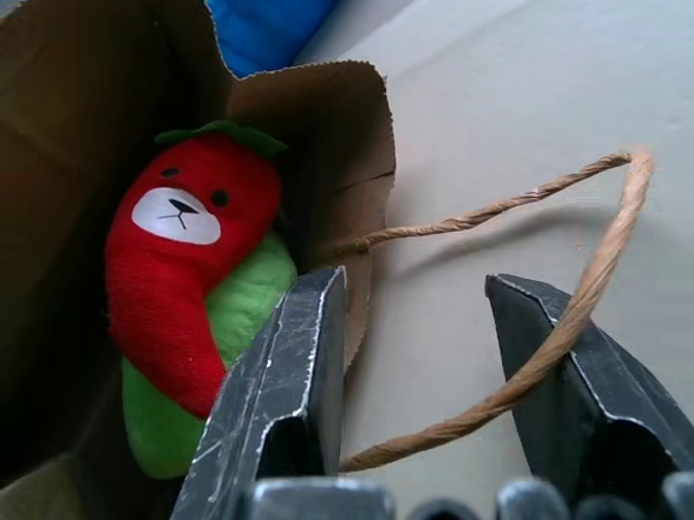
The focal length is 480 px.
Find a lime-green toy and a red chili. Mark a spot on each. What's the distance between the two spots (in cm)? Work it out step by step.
Lime-green toy: pixel (251, 296), depth ≈ 16.2 cm
Red chili: pixel (176, 261), depth ≈ 14.7 cm
Difference in the image plane ≈ 2.3 cm
Depth difference = 16.2 - 14.7 = 1.5 cm
Distance = sqrt(difference in the image plane^2 + depth difference^2) = sqrt(2.3^2 + 1.5^2) = 2.7 cm
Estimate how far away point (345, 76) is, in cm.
16.6
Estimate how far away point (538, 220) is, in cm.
12.8
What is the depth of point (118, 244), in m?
0.146
